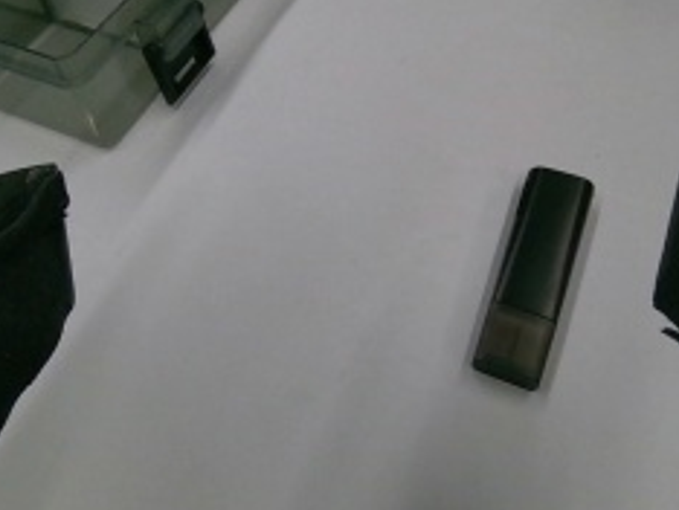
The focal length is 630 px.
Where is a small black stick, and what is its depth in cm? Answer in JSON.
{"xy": [532, 276], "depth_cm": 16.1}
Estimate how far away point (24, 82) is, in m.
0.196
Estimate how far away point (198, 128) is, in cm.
21.0
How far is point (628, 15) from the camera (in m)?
0.229
